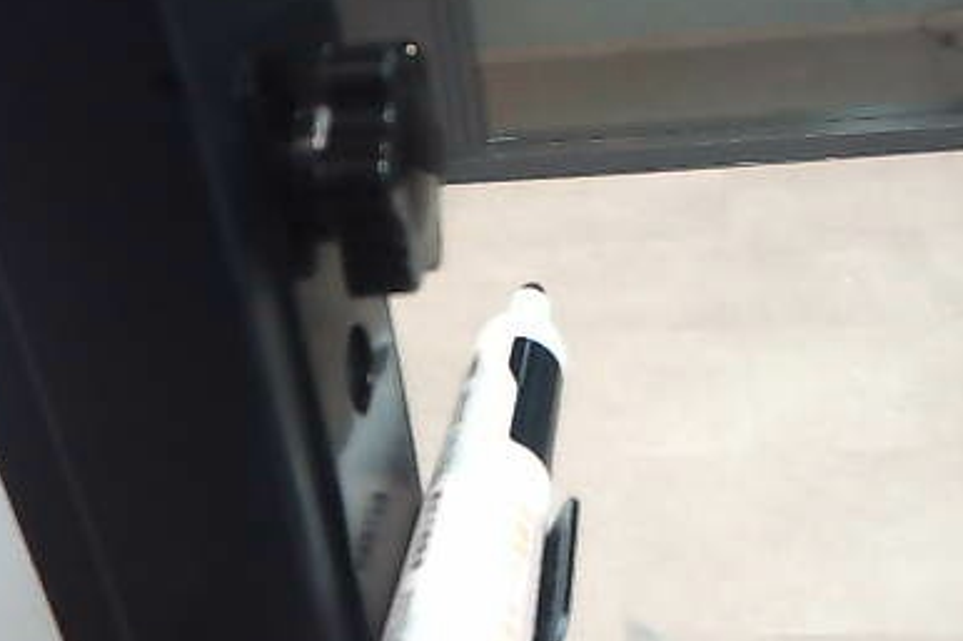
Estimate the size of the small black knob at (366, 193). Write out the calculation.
Real size: about 2.1 cm
Edges: (366, 46), (366, 293)
Apparent size = 293 - 46 = 247 px
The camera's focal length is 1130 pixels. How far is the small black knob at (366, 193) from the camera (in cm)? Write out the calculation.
Distance from the camera = focal length * real size / apparent size = 1130 * 2.1 / 247 = 9.6 cm
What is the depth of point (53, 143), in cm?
8.2
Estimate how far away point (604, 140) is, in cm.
221.5
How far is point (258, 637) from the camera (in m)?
0.105
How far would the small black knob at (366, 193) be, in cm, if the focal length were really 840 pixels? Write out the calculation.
Distance from the camera = focal length * real size / apparent size = 840 * 2.1 / 247 = 7.1 cm
